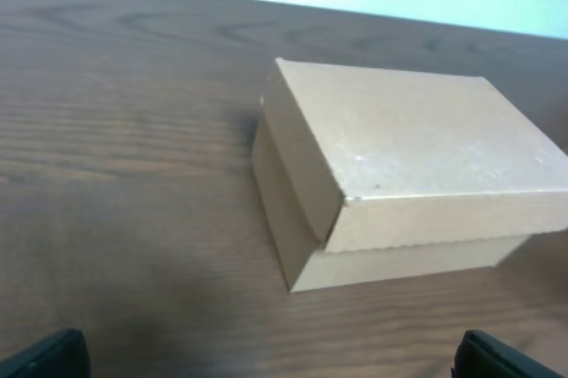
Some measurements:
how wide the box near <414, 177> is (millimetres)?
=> 156 millimetres.
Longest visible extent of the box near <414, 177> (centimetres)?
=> 21.9 centimetres.
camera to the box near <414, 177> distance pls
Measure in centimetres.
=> 22.2 centimetres.
